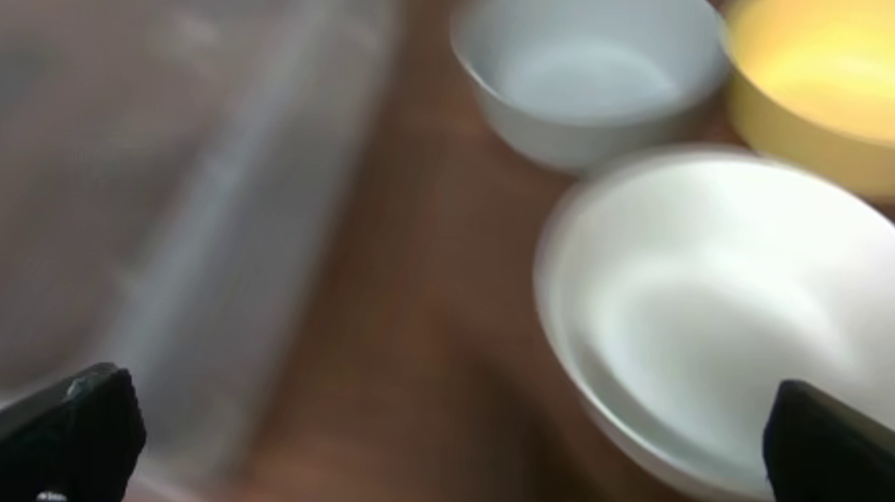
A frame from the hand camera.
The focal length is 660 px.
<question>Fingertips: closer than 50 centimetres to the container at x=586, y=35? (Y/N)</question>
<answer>Y</answer>
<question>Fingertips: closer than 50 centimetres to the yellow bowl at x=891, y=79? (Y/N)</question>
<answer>Y</answer>
